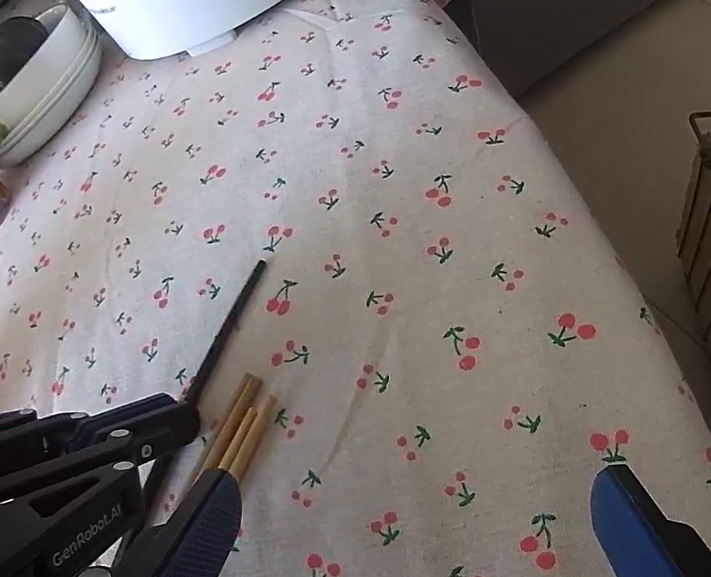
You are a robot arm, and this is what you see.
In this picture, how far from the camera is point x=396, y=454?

18.1 centimetres

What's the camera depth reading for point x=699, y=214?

35.1 centimetres

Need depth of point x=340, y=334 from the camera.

21.4 centimetres

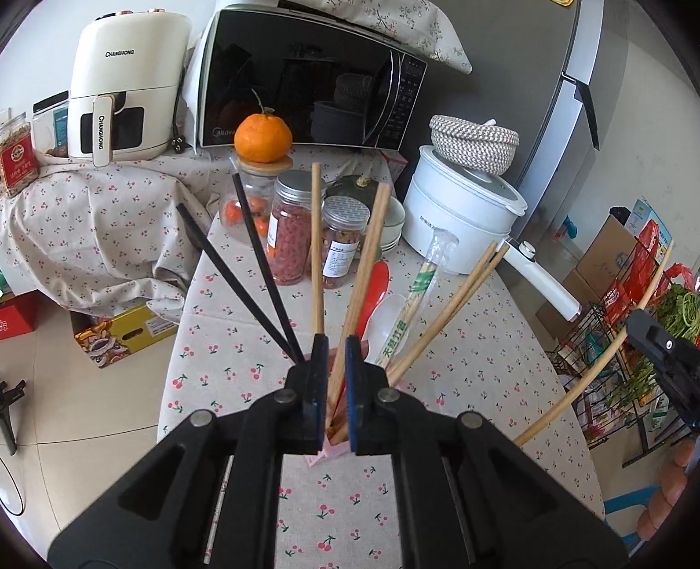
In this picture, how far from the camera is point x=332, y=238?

32.6 centimetres

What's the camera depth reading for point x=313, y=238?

15.5 centimetres

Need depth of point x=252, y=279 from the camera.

35.4 centimetres

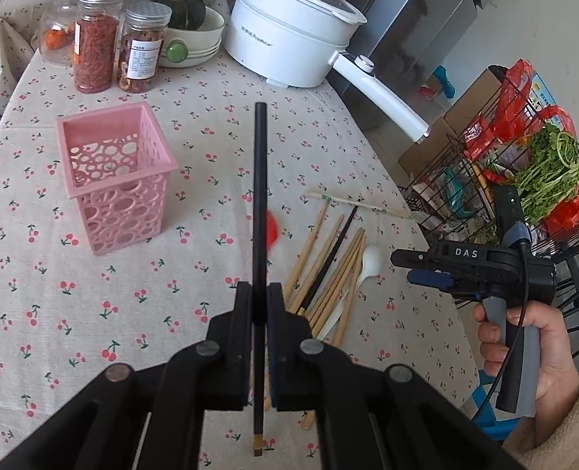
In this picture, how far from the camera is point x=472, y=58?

174.1 centimetres

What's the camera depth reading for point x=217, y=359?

7.2 centimetres

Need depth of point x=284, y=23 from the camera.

35.5 centimetres

